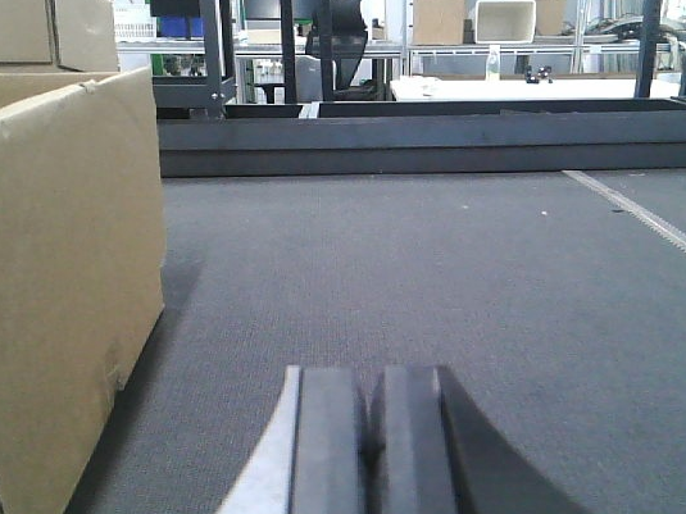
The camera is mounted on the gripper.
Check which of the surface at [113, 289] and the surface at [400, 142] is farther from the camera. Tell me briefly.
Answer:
The surface at [400, 142] is more distant.
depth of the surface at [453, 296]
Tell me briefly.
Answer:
That's 21.3 inches.
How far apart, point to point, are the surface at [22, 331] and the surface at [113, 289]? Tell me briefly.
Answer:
4.9 inches or so.
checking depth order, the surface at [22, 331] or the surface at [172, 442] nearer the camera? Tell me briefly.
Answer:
the surface at [22, 331]
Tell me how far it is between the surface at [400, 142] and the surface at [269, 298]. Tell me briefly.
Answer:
About 17.7 inches apart.
